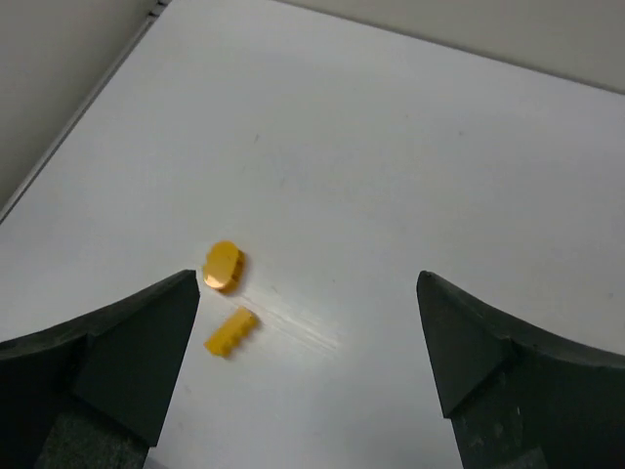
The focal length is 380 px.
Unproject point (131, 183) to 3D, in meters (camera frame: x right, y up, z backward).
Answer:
(-0.285, 0.073, -0.573)

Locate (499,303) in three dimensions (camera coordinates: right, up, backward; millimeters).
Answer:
(217, -87, -463)

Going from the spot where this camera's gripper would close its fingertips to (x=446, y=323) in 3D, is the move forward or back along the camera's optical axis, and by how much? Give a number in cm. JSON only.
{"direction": "back", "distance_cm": 3.3}

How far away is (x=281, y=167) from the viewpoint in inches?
21.97

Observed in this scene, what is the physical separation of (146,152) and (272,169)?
0.671ft

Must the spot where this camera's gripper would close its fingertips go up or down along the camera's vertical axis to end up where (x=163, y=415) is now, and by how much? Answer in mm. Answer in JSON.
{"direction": "down", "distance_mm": 39}

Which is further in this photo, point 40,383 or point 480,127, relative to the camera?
point 480,127

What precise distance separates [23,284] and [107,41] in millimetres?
453

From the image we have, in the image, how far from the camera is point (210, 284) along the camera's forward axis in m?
0.48

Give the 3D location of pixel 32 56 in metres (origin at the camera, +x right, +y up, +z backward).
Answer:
(-0.449, 0.273, -0.591)

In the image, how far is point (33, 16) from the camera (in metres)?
0.57

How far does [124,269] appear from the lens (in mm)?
525

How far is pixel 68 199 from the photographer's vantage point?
573mm

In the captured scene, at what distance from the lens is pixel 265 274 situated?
0.50 meters

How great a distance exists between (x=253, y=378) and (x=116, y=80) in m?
0.55

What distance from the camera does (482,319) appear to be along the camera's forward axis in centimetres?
9.6

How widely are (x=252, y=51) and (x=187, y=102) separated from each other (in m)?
0.14

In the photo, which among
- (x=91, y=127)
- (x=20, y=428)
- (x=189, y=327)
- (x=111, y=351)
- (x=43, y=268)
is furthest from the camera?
(x=91, y=127)

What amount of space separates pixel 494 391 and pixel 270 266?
43.6 cm

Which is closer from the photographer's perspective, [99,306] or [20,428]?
[20,428]

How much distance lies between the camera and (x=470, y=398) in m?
0.10

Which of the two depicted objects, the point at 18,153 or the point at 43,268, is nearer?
the point at 43,268

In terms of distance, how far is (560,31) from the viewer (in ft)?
1.67

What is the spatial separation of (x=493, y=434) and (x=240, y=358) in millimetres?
424

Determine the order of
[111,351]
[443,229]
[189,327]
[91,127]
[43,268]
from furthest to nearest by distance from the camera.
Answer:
1. [91,127]
2. [43,268]
3. [443,229]
4. [189,327]
5. [111,351]

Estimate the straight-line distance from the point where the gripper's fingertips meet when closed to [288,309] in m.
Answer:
0.35

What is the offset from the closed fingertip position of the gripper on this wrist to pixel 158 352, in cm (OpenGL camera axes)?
(-4.3, -1.7, 3.4)
